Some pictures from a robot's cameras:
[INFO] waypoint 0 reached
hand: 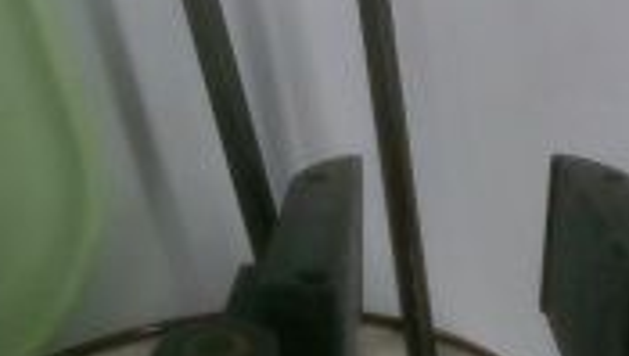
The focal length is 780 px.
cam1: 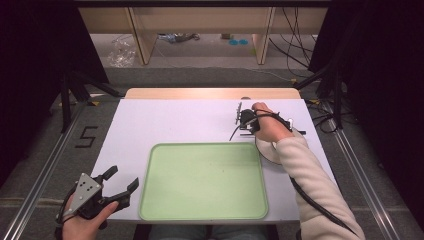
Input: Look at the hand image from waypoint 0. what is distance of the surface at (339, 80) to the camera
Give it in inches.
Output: 5.7
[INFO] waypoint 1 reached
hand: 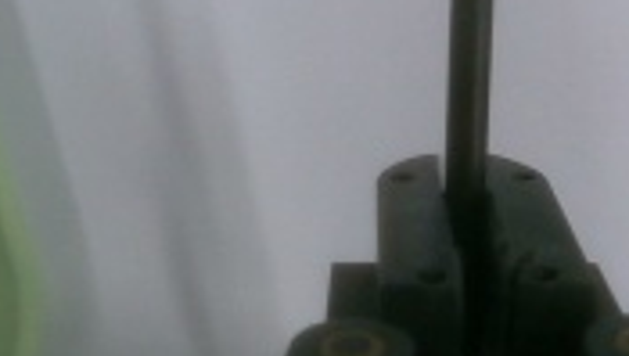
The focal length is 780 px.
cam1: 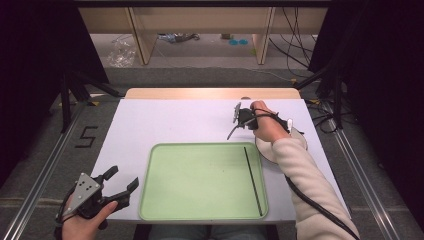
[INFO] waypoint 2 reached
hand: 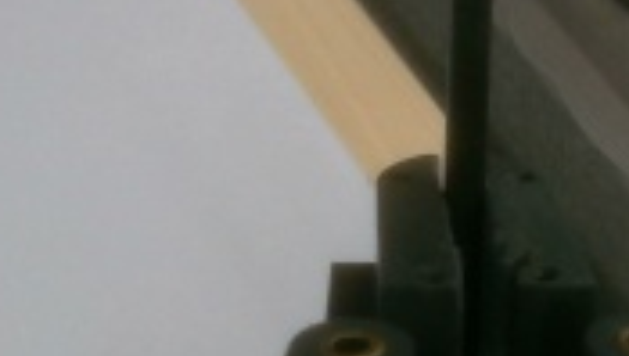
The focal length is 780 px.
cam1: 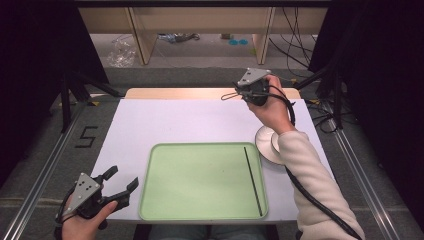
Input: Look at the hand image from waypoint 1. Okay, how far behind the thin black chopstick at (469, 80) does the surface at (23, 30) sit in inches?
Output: 1.4
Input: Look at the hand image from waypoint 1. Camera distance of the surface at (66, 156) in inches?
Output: 5.2
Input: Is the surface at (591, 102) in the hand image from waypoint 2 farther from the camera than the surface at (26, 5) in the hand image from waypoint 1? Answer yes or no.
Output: yes
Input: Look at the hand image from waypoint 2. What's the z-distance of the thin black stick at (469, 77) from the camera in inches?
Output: 3.6
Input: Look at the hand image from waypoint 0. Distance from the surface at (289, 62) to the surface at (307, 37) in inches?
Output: 0.2
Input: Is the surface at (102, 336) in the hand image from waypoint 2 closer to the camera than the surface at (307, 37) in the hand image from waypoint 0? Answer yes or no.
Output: no
